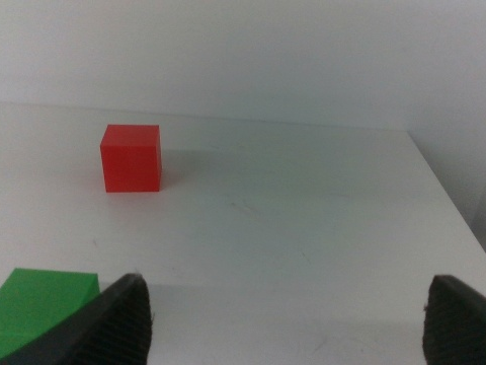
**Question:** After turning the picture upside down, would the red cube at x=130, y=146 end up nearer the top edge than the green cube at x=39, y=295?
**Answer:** no

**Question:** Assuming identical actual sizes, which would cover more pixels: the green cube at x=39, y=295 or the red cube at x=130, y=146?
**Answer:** the green cube

